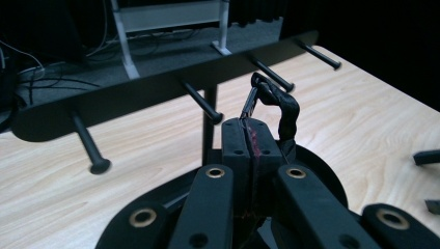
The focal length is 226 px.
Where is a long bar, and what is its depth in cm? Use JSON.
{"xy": [156, 86], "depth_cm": 13.7}
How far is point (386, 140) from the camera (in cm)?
38.3
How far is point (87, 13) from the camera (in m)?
1.471
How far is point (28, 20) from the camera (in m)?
1.211
